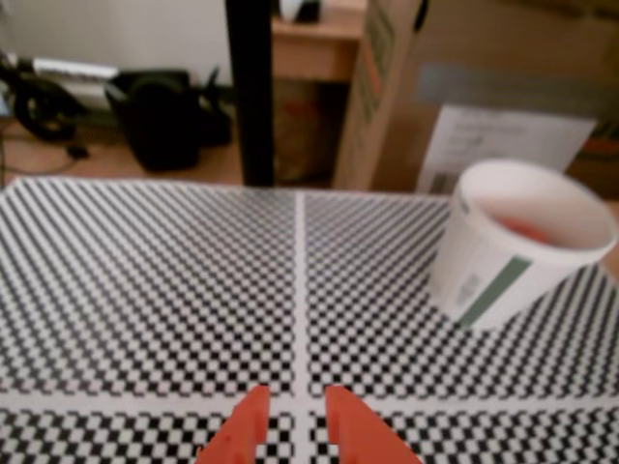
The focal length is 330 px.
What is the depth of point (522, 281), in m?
0.200
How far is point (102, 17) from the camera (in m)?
1.074
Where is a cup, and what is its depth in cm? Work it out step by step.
Pixel: (484, 271)
Edge pixels: (464, 171), (544, 292)
Span in the image = √((544 - 464)² + (292 - 171)²) = 145 px
Physical span ≈ 8.9 cm
Depth = focal length × physical span / span in the image = 330 × 8.9 / 145 = 20.3 cm
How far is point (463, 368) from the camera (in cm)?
22.7
